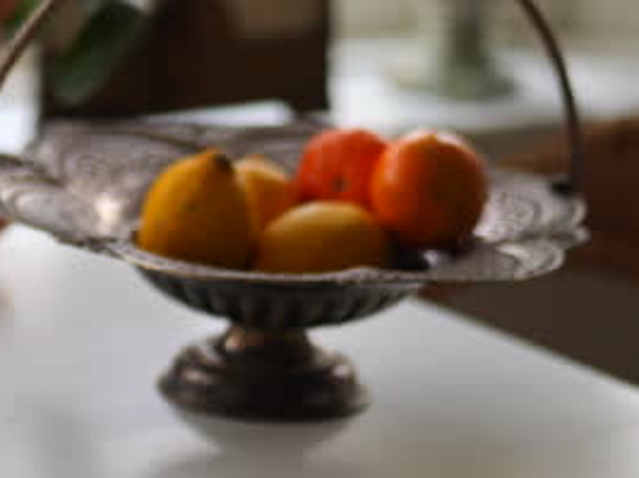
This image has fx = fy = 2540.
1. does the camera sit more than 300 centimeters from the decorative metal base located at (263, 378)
no
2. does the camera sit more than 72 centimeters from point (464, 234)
yes
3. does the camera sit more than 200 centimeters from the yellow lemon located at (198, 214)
no
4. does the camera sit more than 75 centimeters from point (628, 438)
yes
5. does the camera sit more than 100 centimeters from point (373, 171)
yes
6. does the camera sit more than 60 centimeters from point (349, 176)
yes
